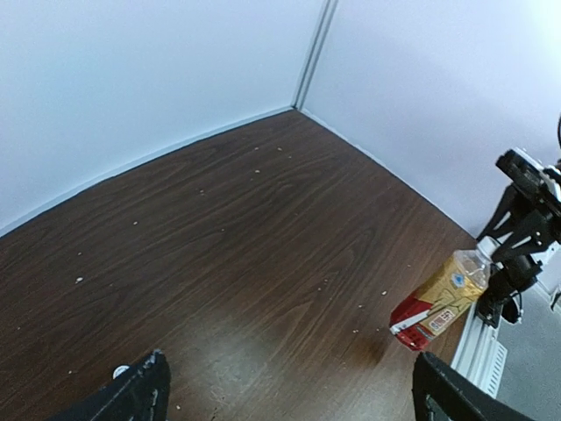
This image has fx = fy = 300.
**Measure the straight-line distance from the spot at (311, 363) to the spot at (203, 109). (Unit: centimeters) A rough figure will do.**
Around 57 cm, point to point.

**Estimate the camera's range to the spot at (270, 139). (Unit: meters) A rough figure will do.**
That's 0.72 m.

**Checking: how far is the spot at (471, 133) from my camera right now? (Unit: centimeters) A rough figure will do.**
The depth is 63 cm.

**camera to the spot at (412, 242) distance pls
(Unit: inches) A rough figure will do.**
Roughly 24 in from the viewpoint.

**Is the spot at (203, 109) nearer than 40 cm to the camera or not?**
No

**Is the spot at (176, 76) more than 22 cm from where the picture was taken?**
Yes

